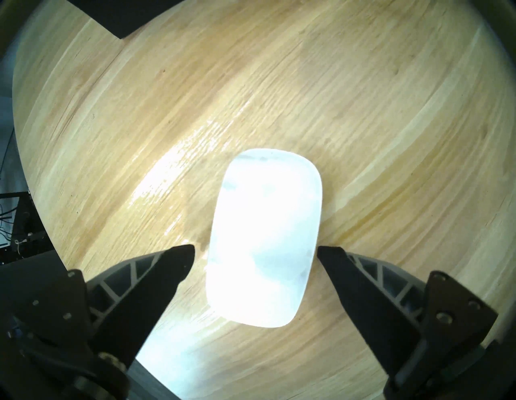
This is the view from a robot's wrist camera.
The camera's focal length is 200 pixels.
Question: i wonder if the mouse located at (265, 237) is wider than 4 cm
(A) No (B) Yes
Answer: (B)

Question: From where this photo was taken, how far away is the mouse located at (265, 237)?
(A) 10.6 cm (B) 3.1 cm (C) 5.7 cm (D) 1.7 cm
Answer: (A)

